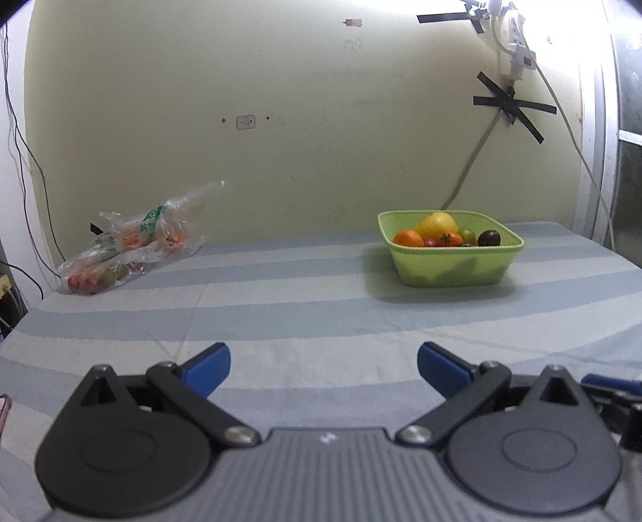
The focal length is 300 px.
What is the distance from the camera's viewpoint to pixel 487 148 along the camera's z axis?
19.00 inches

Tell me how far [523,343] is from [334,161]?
405 millimetres

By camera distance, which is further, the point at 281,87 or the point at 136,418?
the point at 281,87

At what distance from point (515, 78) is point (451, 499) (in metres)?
0.635

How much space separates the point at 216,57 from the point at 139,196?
11.72 inches

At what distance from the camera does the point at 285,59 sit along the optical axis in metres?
0.399

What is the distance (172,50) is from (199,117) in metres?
0.154

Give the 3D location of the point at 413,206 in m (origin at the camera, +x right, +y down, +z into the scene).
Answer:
(0.161, -0.130, 0.533)

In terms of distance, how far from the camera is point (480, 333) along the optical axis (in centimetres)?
24.8

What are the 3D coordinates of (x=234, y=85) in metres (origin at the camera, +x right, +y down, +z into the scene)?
(-0.157, -0.323, 0.413)

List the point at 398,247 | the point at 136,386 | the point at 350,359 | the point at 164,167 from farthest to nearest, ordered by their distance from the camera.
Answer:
the point at 164,167
the point at 398,247
the point at 350,359
the point at 136,386

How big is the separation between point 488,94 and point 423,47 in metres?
0.155

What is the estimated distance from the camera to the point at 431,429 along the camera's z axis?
6.1 cm

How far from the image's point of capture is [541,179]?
51.0cm

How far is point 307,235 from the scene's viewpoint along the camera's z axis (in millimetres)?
545

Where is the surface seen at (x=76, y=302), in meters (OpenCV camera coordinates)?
(-0.398, 0.042, 0.348)

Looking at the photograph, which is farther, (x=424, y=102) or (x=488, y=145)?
(x=488, y=145)

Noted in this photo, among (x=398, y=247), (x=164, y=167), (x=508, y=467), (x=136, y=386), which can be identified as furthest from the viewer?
(x=164, y=167)

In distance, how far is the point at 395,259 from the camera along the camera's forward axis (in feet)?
1.066

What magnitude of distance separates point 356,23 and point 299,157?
27.1cm

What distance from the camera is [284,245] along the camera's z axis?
0.501 metres

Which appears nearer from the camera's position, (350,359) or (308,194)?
(350,359)

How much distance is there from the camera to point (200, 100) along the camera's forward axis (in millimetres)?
418
